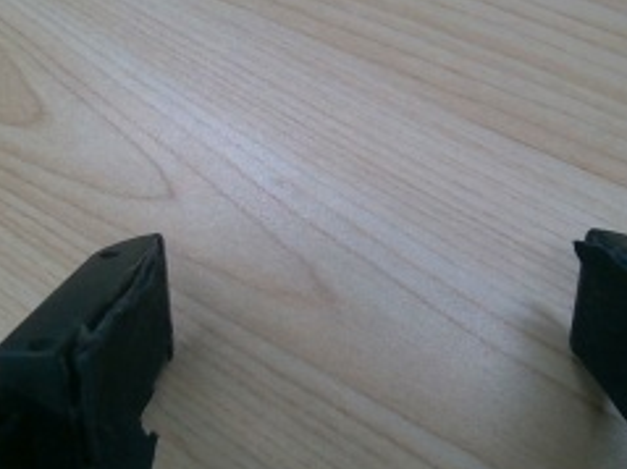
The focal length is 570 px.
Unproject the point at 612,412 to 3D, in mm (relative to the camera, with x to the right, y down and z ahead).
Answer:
(53, 32, 100)

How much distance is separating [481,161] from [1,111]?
0.367 feet

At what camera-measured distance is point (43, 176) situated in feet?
0.412

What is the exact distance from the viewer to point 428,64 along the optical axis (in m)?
0.139

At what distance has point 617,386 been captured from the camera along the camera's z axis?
0.080m

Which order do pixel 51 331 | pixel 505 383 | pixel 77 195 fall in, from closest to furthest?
pixel 51 331
pixel 505 383
pixel 77 195

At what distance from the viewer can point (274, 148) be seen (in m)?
0.128

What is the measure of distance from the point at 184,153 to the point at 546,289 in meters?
0.082

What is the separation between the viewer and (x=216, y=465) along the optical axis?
0.320ft

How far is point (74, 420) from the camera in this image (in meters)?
0.062

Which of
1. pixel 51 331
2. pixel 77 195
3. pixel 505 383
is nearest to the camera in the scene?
pixel 51 331

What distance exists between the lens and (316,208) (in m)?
0.121

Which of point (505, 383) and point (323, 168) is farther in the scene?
point (323, 168)

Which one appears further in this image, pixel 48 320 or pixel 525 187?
pixel 525 187

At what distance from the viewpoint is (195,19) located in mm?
148

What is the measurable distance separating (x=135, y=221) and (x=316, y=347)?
47mm

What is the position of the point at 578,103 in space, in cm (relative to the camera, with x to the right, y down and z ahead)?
(6.3, -3.1, 13.3)

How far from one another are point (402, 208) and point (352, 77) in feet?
0.125

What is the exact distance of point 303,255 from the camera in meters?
0.116

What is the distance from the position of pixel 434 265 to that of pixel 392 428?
0.033 m

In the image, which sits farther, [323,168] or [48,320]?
[323,168]

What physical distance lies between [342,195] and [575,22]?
0.267ft

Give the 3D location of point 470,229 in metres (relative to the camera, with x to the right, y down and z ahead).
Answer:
(0.033, -0.001, 0.118)
